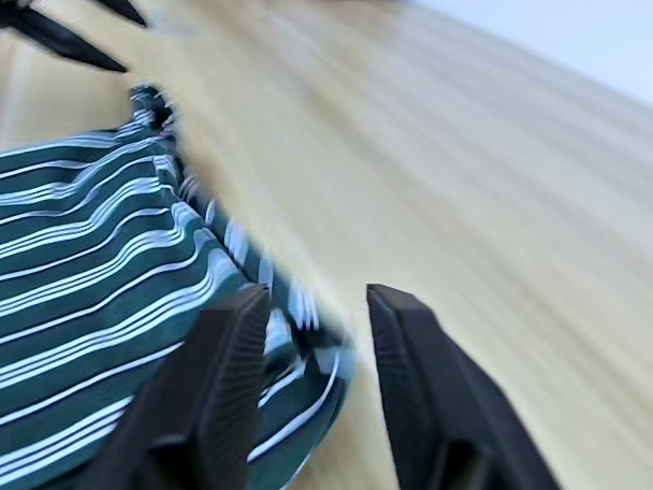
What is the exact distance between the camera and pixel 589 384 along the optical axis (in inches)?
6.70

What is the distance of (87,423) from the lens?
0.396ft

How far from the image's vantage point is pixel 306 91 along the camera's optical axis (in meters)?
0.39

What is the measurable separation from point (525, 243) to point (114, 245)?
0.28 meters

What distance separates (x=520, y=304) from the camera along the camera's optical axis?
202mm

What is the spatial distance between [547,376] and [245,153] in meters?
0.26

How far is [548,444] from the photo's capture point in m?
0.14

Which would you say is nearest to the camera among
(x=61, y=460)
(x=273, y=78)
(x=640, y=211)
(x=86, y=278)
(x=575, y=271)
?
(x=61, y=460)

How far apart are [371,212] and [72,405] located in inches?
7.94

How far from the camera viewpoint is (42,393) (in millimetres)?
125

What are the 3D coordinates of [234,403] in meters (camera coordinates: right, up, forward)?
(-0.019, -0.033, 0.066)

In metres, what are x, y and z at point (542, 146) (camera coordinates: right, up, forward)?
(0.244, 0.110, 0.379)

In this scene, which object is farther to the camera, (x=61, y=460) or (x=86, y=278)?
(x=86, y=278)

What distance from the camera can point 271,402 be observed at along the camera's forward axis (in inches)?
5.25

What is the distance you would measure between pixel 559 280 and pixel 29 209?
1.104 feet

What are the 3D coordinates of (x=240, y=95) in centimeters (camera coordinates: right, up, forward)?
(-9.3, 16.1, 36.0)

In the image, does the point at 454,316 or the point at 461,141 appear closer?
the point at 454,316

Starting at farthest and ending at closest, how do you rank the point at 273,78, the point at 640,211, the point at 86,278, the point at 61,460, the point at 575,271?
1. the point at 273,78
2. the point at 640,211
3. the point at 575,271
4. the point at 86,278
5. the point at 61,460

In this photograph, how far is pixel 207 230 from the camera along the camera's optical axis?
0.19 m

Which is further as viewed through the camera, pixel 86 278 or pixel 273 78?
pixel 273 78

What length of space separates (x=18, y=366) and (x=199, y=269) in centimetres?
8.3

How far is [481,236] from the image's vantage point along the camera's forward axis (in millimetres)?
245
